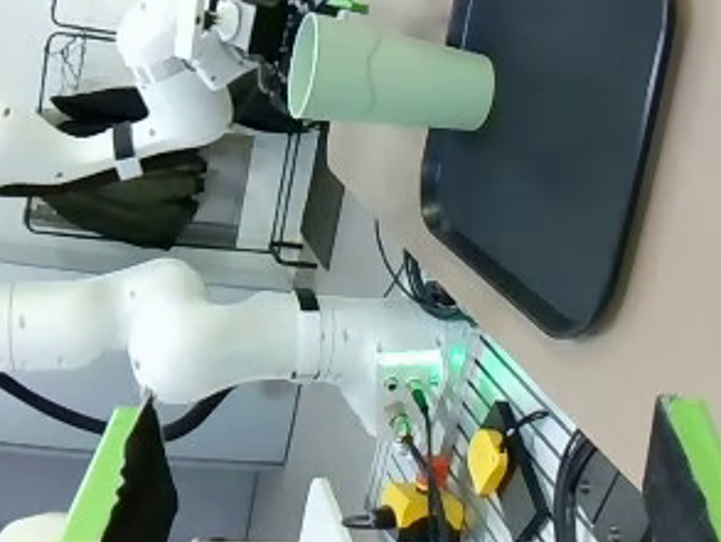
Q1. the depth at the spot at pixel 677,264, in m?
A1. Depth: 0.481m.

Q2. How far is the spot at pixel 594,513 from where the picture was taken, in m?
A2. 0.758m.

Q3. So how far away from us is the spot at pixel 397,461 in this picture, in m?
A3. About 1.130m.

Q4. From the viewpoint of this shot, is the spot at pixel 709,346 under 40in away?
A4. yes

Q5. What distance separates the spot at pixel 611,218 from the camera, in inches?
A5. Around 21.4in.

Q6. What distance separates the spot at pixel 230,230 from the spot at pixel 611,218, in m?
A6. About 4.256m apart.

